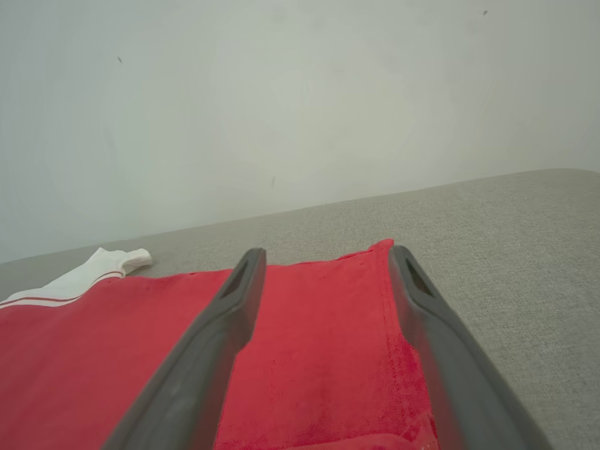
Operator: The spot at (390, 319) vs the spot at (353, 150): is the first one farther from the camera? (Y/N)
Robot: N.
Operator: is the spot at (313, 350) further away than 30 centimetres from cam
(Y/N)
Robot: N.
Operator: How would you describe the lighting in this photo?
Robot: The scene is lit with soft, rather dim and even light, without harsh shadows.
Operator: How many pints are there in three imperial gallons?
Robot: 24 imperial pints
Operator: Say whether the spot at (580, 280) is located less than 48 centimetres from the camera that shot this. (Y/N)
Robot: Y.
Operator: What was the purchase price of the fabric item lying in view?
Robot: The price cannot be determined from the photo.
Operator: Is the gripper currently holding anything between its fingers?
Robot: No, the gripper's fingers are open and do not appear to be holding anything.
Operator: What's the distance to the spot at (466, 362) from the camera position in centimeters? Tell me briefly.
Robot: Roughly 6.0 centimetres.
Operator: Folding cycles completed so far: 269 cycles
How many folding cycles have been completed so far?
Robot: A total of 269 folding cycles have been completed so far.
